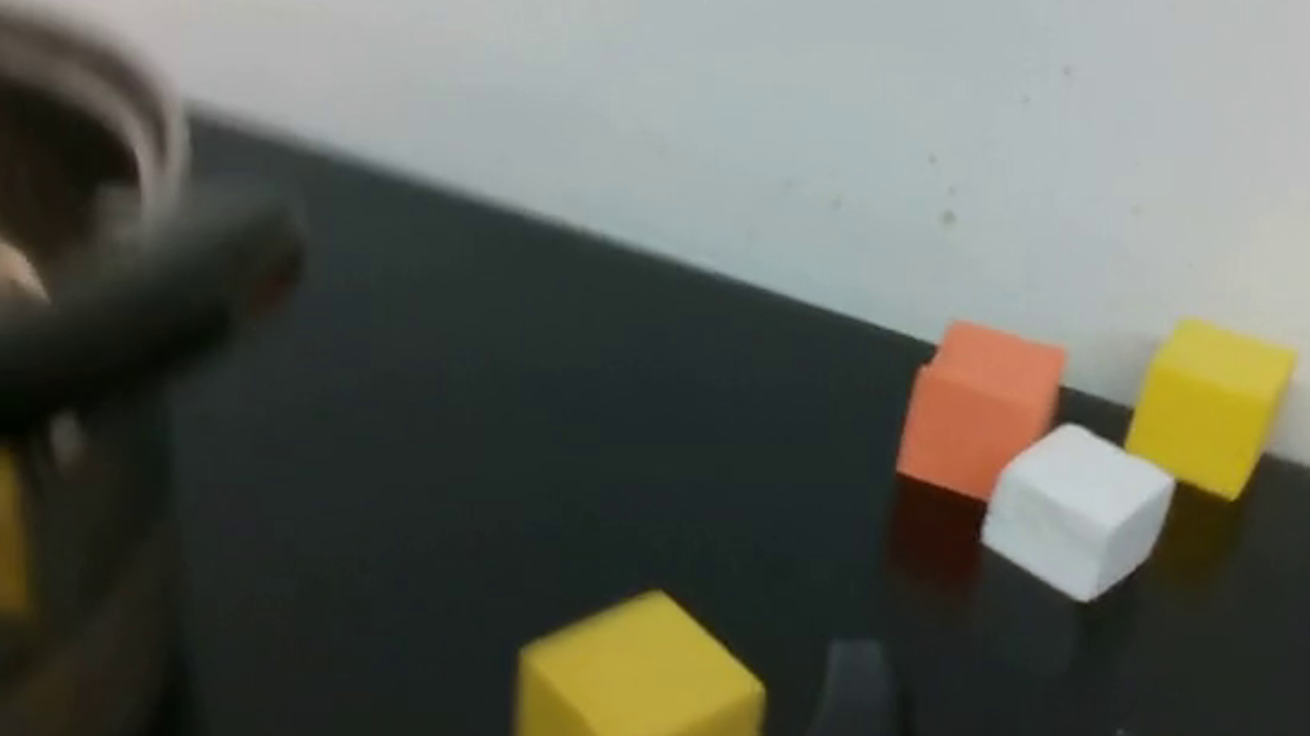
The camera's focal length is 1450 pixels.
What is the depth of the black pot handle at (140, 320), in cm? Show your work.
Actual size ≈ 1.8 cm
Edges: (101, 252), (170, 373)
Apparent size = √((170 - 101)² + (373 - 252)²) = 139 px
Depth = focal length · actual size / apparent size = 1450 · 1.8 / 139 = 18.8 cm
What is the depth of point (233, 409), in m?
0.422
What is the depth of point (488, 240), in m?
0.532
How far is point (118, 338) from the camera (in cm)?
17.1
